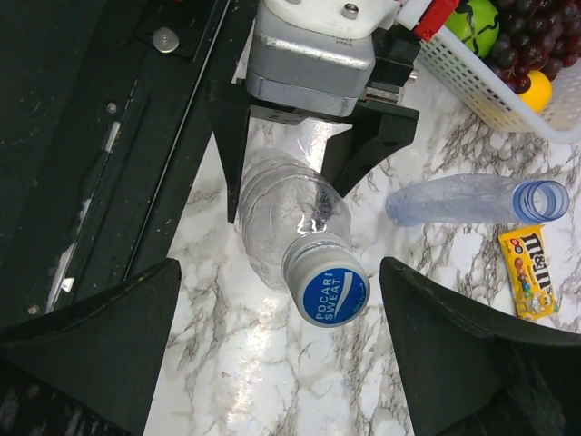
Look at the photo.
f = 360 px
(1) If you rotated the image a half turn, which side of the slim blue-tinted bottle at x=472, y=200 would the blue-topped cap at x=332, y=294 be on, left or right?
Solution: right
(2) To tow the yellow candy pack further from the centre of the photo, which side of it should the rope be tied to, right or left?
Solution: right
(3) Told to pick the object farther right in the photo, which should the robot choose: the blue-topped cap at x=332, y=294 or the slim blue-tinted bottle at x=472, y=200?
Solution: the slim blue-tinted bottle
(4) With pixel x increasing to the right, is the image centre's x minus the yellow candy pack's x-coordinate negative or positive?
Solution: negative
